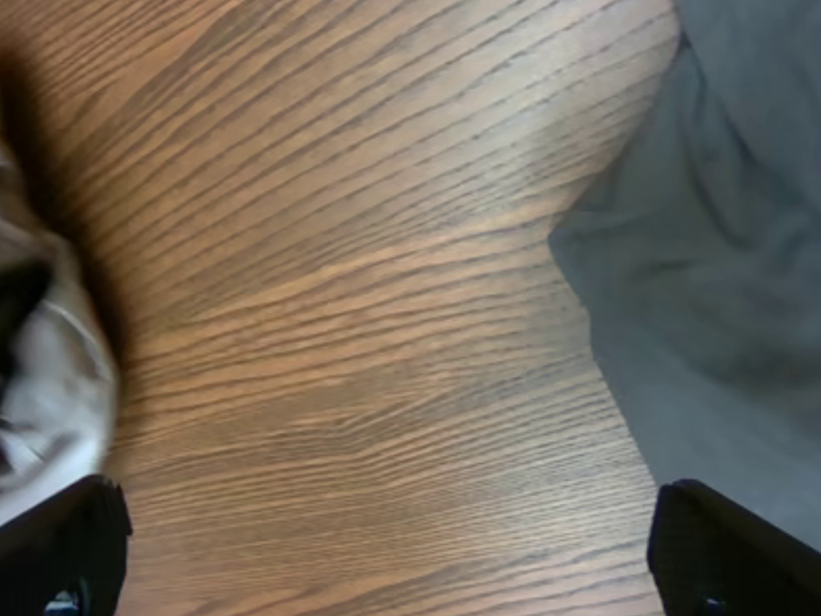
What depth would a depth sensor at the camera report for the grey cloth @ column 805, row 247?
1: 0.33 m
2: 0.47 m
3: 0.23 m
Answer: 3
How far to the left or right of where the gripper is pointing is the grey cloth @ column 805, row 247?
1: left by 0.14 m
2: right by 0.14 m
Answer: 2
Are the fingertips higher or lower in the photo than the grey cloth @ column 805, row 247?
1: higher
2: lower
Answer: 2
